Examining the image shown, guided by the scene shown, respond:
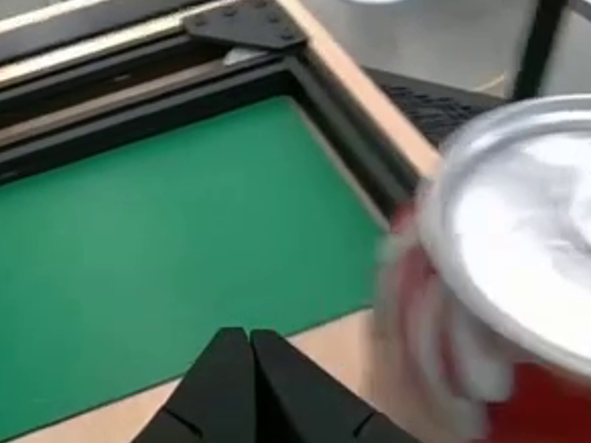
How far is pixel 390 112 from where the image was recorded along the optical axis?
0.366 m

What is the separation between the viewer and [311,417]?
7.4cm

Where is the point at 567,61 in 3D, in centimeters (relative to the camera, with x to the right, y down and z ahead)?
(68.7, -40.8, 185.1)

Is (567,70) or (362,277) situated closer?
(362,277)

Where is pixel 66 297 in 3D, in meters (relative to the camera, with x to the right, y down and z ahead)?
(-0.108, 0.036, 0.298)

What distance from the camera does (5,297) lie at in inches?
11.72

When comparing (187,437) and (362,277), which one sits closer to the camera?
(187,437)

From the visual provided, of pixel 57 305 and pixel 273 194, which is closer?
pixel 57 305

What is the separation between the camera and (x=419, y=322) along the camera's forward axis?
0.355 feet

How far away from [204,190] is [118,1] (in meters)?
0.218

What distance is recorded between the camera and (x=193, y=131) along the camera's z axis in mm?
375

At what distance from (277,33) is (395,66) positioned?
1420mm

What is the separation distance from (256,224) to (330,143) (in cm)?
6.7

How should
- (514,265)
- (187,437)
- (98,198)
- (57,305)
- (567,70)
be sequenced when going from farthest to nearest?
(567,70)
(98,198)
(57,305)
(514,265)
(187,437)

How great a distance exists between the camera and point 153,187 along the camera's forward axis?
0.346m

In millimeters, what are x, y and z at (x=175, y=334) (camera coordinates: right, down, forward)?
(-53, 50, 286)

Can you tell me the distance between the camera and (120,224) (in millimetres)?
329

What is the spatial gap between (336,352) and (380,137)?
0.149m

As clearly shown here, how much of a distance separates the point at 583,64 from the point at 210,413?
1.961 meters

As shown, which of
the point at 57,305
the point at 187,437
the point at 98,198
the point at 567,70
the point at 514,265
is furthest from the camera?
the point at 567,70

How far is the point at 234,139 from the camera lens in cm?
36.9

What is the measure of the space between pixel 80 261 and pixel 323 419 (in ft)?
0.863

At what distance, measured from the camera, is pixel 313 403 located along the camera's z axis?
0.255 feet
